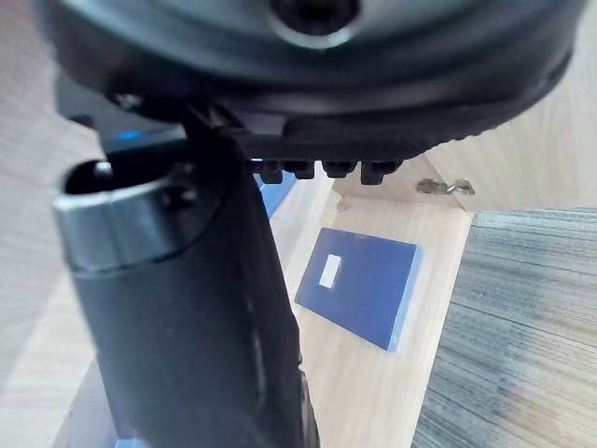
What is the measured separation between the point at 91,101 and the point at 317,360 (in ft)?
2.325

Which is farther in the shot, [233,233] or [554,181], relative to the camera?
[554,181]

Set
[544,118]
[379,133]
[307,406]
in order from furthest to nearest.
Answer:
[544,118] > [307,406] > [379,133]

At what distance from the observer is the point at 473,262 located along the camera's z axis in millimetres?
599

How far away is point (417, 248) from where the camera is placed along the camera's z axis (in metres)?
0.590

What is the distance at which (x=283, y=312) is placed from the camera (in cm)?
7.5

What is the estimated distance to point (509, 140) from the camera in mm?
355

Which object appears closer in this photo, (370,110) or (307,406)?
(370,110)

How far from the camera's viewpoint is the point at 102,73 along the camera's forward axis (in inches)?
1.78

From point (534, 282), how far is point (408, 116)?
630 mm

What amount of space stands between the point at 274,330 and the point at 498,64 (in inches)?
2.80

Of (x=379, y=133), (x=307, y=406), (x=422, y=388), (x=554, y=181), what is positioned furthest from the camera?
(x=422, y=388)

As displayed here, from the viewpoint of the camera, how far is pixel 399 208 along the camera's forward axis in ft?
2.204

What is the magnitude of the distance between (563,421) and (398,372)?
25.5 cm

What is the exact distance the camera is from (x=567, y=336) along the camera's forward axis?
462 mm

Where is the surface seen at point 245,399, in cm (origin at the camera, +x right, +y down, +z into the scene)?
(-1.3, 3.8, 6.3)

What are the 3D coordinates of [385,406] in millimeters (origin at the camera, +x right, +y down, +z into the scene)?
(155, 342, 542)

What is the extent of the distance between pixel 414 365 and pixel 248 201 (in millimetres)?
596

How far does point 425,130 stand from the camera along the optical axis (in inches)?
2.41

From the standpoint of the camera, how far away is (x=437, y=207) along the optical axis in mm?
590

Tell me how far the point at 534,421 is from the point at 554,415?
0.032 m

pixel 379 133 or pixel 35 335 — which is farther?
pixel 35 335

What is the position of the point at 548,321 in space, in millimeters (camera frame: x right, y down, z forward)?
(423, 161, 486)
